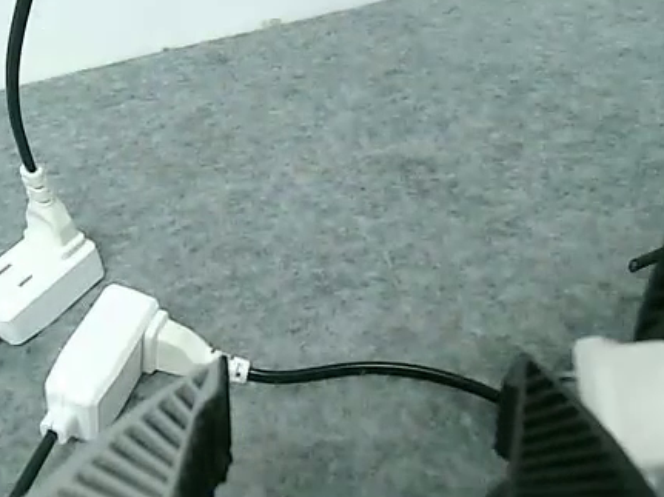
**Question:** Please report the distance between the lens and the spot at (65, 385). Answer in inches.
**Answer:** 8.5 inches.

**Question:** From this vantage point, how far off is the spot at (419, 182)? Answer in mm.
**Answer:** 339 millimeters.

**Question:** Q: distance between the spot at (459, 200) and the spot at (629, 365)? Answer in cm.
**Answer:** 21.6 centimeters.

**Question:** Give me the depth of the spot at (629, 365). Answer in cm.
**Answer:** 11.6 centimeters.

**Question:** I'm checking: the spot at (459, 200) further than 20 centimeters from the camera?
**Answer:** Yes.

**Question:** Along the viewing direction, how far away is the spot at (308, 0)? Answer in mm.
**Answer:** 479 millimeters.

